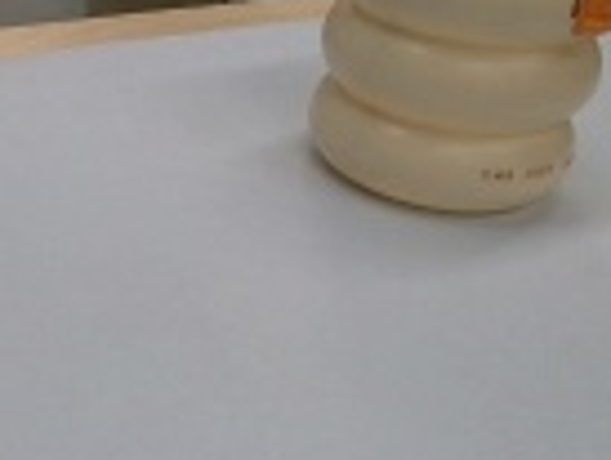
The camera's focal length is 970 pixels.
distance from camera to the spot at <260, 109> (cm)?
45.0
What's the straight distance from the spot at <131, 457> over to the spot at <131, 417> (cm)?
1.5
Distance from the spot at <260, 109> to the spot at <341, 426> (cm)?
21.5
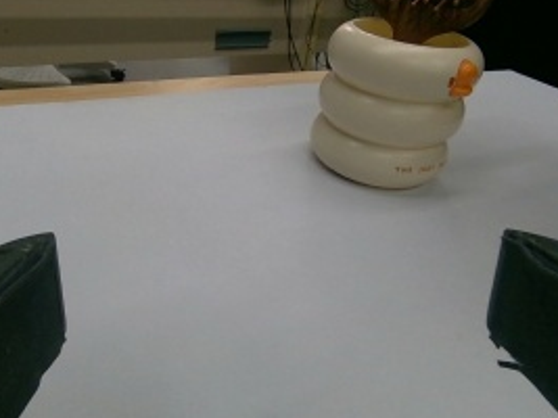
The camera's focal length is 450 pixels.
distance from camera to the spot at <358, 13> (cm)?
170.3
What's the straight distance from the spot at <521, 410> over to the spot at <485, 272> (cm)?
9.2
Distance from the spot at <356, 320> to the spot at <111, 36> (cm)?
136.9
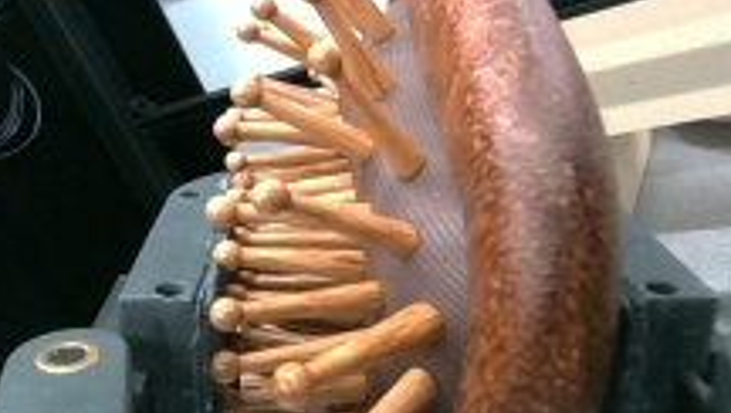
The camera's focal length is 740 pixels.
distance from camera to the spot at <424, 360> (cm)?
8.0
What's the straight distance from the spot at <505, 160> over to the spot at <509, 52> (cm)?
1.2
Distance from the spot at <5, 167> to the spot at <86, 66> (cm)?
25.6
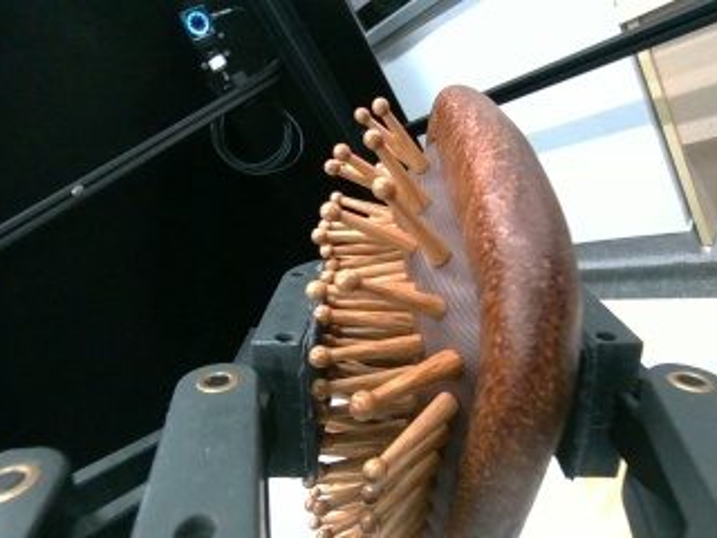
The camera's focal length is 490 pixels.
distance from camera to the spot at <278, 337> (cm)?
8.4
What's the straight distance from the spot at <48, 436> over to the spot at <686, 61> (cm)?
169.8
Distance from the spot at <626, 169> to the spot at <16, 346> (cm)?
156.0
